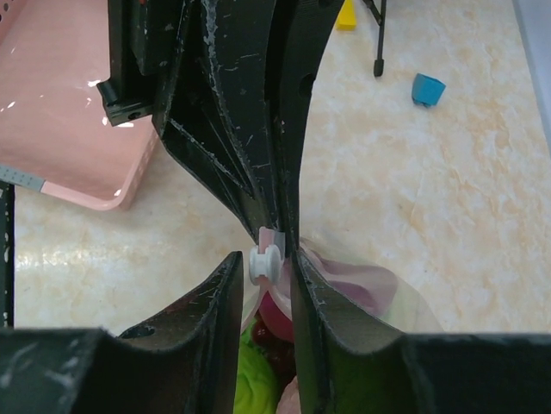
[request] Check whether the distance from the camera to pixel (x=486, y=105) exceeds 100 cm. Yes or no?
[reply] No
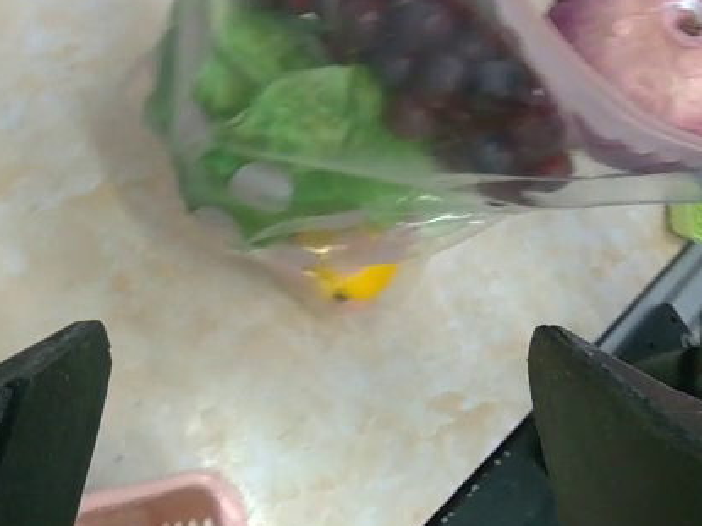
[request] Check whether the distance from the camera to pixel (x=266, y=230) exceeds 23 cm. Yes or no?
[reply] Yes
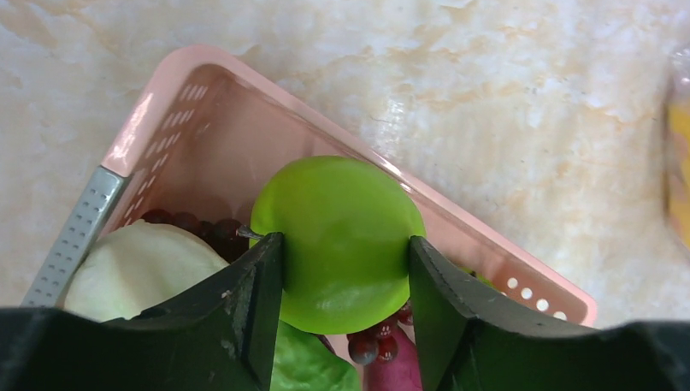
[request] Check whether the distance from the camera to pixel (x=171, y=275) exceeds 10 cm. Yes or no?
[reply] Yes
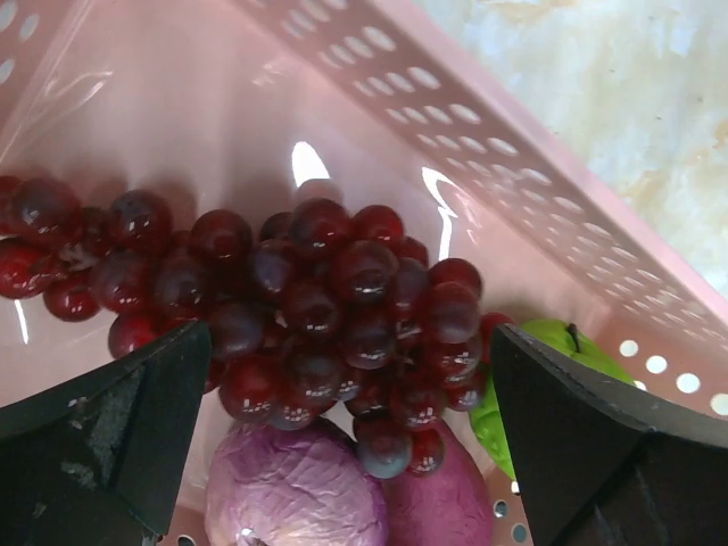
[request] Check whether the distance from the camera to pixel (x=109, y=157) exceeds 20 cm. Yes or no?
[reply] No
